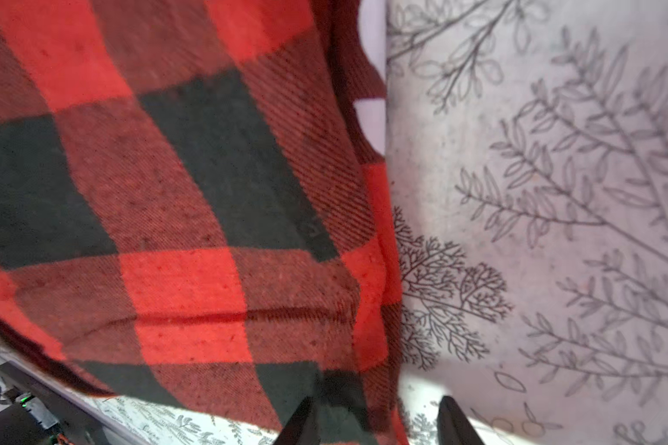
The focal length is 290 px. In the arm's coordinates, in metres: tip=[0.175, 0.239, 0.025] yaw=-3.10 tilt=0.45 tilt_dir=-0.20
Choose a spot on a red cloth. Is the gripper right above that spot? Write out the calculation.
Red cloth: pixel (182, 251)
Where the gripper would land: (377, 409)
Offset right in the picture ≈ -0.058 m
Offset up in the picture ≈ 0.048 m
Picture right, in the arm's axes = (cos(yaw), sin(yaw)) = (cos(-3.10), sin(-3.10)) = (-0.999, -0.042)
Picture up, in the arm's axes = (-sin(yaw), cos(yaw)) = (0.042, -0.999)
Move = offset right × picture right + offset up × picture up = -0.058 × (-0.999, -0.042) + 0.048 × (0.042, -0.999) = (0.060, -0.046) m
Goal = tip + move = (0.175, 0.239) + (0.060, -0.046) = (0.235, 0.193) m
Distance to move = √(0.060² + (-0.046)²) = 0.076 m
Lined up (within 0.02 m)? 0.076 ≥ 0.02, so no
